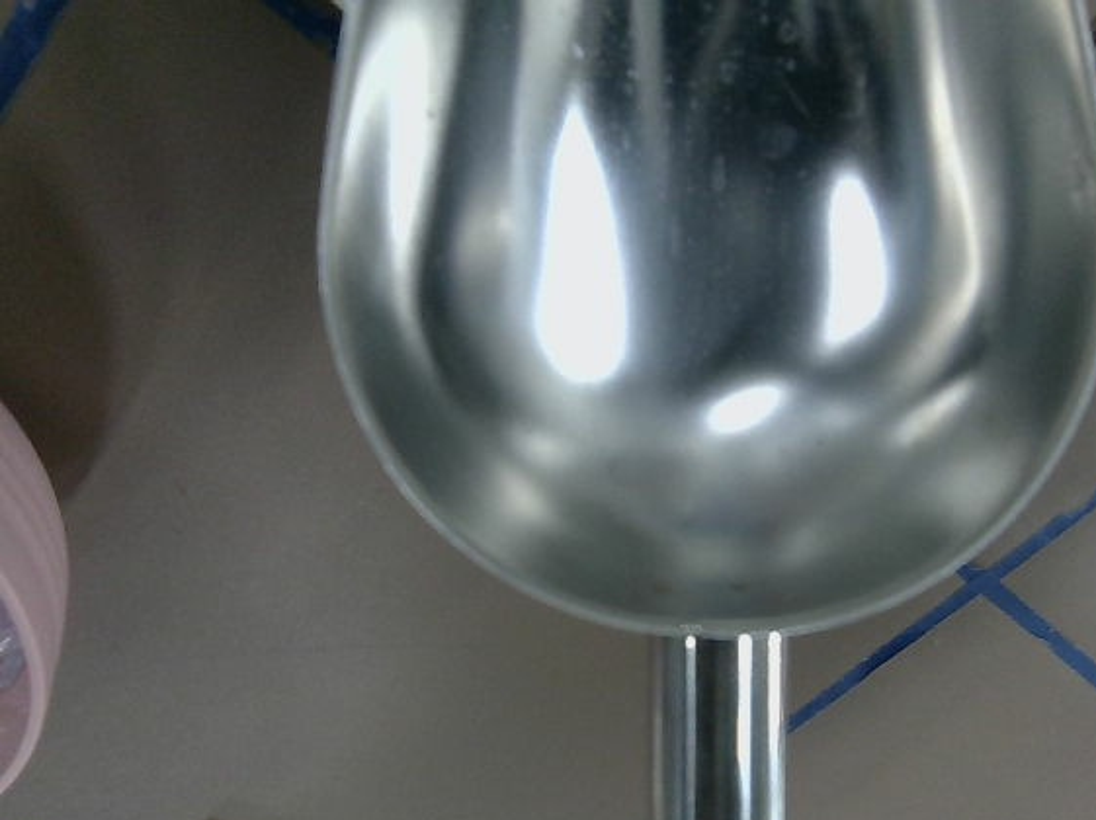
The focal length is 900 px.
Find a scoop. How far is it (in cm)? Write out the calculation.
Position in the image: (717, 293)
Endpoints: (387, 467), (1050, 467)
Span in the image = 1050 − 387 = 663 px
Actual span ≈ 9.2 cm
Distance from the camera = focal length × actual span ÷ span in the image = 900 × 9.2 ÷ 663 = 12.5 cm
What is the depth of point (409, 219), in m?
0.12
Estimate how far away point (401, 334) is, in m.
0.12
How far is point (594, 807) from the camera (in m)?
0.46
